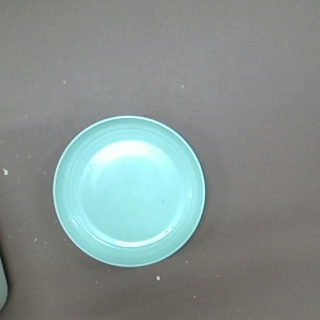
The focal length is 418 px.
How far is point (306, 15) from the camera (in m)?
0.541
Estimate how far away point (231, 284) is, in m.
0.588
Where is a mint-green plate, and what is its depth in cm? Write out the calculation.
Pixel: (129, 190)
Opposite edges: (75, 137), (183, 244)
Size in pixels = √((183 − 75)² + (244 − 137)²) = 152 px
True size ≈ 20.0 cm
Depth = focal length × true size ÷ size in pixels = 418 × 20.0 ÷ 152 = 55.0 cm
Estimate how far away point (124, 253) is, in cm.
56.7
